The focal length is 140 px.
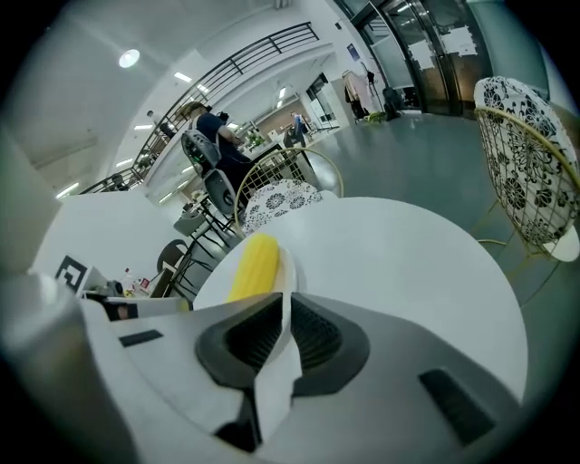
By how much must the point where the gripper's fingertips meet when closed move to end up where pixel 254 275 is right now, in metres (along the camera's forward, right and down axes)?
(0.056, -0.037, 0.005)

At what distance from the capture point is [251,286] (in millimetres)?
156

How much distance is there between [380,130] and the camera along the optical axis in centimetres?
230.3

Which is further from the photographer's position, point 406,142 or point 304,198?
point 406,142

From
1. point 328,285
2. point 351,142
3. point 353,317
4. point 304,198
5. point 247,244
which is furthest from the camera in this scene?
point 351,142

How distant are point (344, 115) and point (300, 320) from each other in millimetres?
5119

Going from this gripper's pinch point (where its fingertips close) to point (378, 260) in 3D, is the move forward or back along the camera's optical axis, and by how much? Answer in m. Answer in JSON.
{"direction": "forward", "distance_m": 0.032}

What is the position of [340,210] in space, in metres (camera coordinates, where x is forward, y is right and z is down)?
(0.221, 0.085, -0.031)

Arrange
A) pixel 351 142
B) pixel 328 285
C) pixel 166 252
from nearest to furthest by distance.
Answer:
pixel 328 285, pixel 166 252, pixel 351 142

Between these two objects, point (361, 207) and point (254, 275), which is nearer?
point (254, 275)

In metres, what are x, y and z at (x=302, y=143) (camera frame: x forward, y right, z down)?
(1.921, 0.194, -1.322)

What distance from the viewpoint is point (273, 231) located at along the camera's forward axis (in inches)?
11.31

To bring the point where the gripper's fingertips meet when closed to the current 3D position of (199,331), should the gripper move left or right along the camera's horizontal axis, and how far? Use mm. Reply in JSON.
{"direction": "left", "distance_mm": 34}

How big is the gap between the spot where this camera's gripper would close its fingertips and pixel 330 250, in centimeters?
10.4

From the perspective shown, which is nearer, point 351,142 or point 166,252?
point 166,252

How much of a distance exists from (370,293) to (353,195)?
1.597m

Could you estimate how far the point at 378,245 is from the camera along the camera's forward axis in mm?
150

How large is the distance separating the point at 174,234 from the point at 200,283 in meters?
1.999

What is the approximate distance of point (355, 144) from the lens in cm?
238.3

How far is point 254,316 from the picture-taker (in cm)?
7.3

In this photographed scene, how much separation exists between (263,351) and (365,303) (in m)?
0.104

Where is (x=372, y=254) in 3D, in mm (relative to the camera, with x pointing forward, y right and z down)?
(148, 98, 30)

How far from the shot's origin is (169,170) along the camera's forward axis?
11.874 feet

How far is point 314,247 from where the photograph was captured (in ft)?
0.668

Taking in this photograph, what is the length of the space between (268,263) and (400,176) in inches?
73.36

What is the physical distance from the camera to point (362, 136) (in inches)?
98.94

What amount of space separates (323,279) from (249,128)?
5.033 metres
